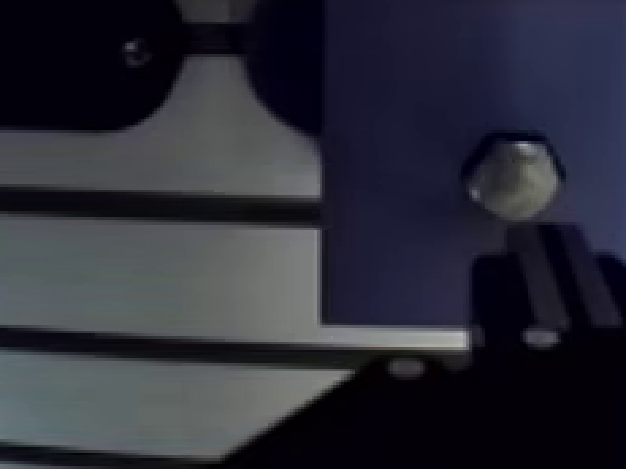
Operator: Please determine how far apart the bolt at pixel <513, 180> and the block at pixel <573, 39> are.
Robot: 3.0 cm.
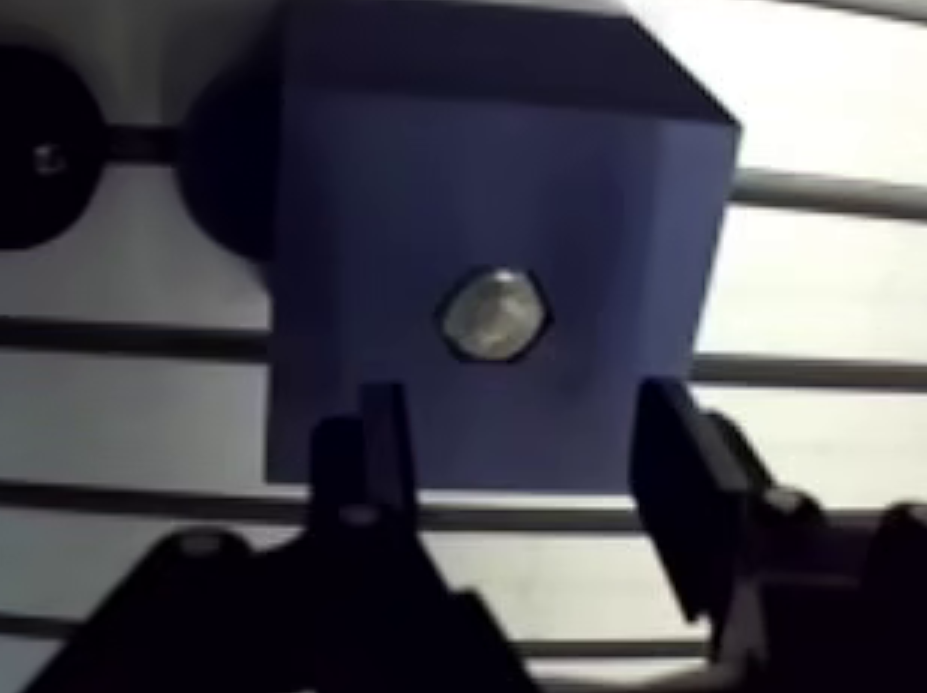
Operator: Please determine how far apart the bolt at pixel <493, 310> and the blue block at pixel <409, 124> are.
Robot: 3.6 cm.
